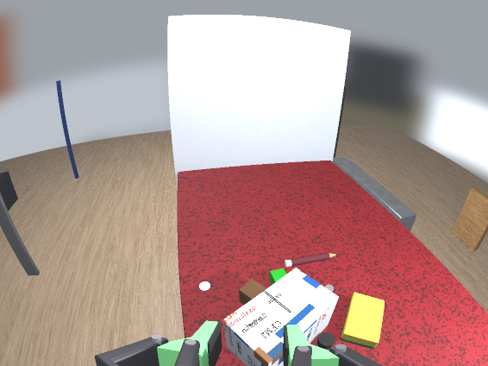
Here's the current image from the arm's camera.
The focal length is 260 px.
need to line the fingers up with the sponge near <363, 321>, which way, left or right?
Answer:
Right for the sponge near <363, 321>.
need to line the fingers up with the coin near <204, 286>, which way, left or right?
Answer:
Left for the coin near <204, 286>.
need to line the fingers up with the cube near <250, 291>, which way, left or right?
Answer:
Left for the cube near <250, 291>.
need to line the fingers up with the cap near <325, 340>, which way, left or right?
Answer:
Right for the cap near <325, 340>.
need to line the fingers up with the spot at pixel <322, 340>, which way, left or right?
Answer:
Right for the spot at pixel <322, 340>.
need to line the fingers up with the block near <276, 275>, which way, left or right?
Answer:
Right for the block near <276, 275>.
